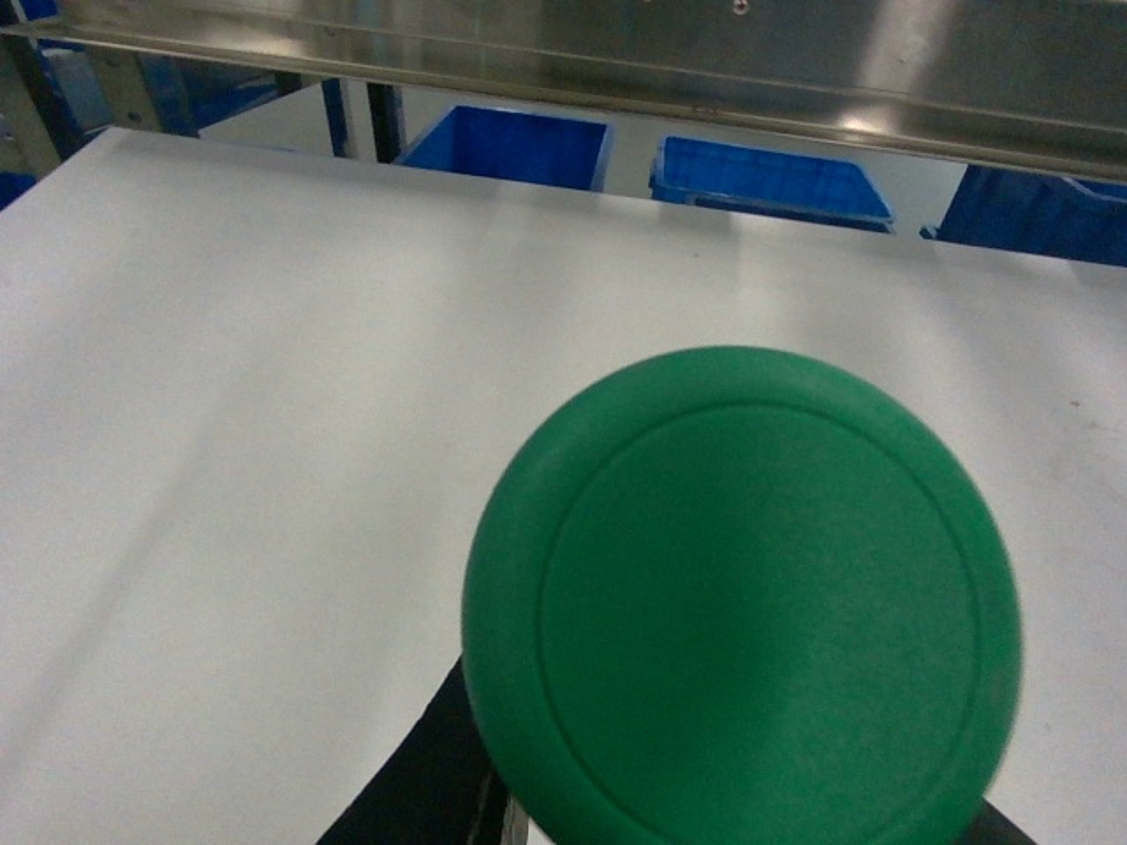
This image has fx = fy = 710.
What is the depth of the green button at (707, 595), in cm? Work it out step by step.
True span ≈ 5.3 cm
Edges: (464, 595), (1016, 595)
Apparent span = 1016 − 464 = 552 px
Depth = focal length × true span / apparent span = 710 × 5.3 / 552 = 6.8 cm
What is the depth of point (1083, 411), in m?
0.43
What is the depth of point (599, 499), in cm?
6.6
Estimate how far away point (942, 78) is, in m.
0.44
